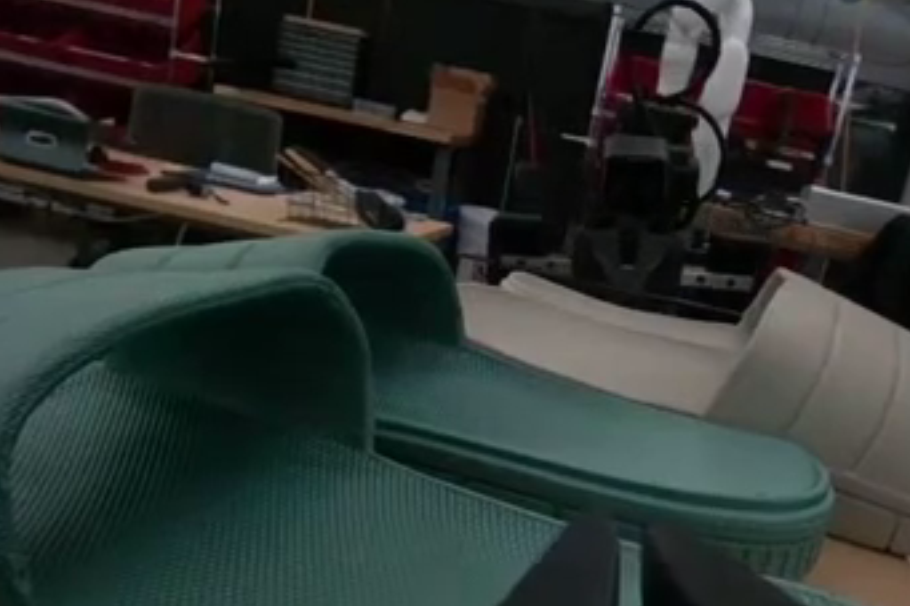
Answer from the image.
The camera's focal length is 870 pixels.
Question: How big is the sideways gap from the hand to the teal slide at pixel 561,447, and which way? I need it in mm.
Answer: Probably 7 millimetres left.

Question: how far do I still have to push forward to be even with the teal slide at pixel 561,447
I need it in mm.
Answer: Roughly 127 millimetres ahead of the tips.

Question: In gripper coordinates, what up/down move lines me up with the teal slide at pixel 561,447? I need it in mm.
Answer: It's 36 millimetres down.

